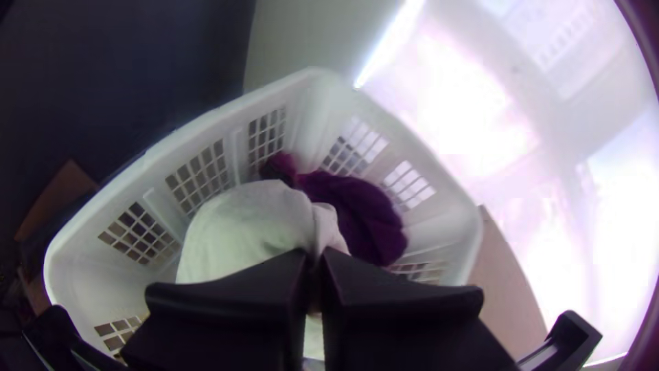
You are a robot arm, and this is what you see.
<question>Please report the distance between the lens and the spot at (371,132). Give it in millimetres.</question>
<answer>It's about 398 mm away.</answer>
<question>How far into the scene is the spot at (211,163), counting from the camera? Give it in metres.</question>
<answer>About 0.332 m from the camera.</answer>
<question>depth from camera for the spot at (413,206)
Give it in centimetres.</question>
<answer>41.4 cm or so.</answer>
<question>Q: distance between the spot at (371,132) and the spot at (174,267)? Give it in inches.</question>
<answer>Roughly 18.2 in in a straight line.</answer>
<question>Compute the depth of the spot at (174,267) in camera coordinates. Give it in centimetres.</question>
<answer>40.3 cm or so.</answer>
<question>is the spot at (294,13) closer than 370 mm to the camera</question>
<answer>nope</answer>
